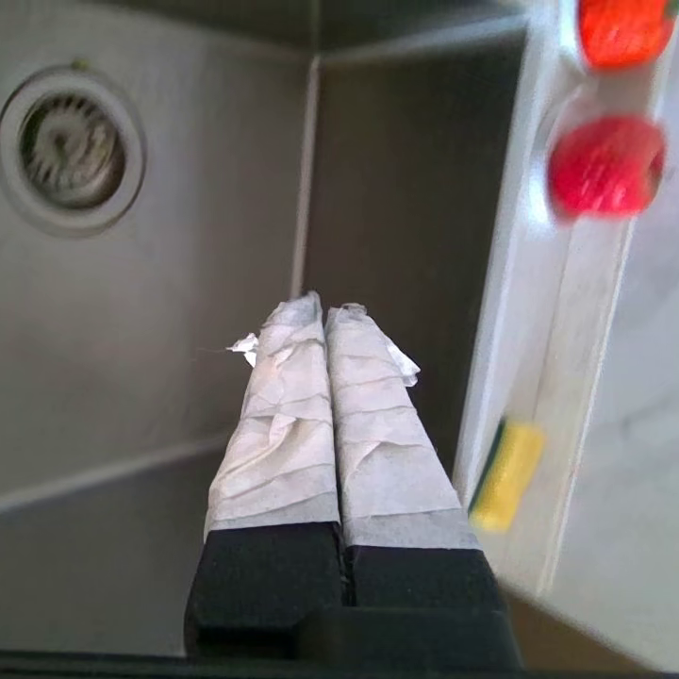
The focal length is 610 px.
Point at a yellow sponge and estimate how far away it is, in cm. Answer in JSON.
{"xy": [506, 476], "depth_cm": 54.6}
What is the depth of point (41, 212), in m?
0.454
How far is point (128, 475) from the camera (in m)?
0.569
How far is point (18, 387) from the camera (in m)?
0.478
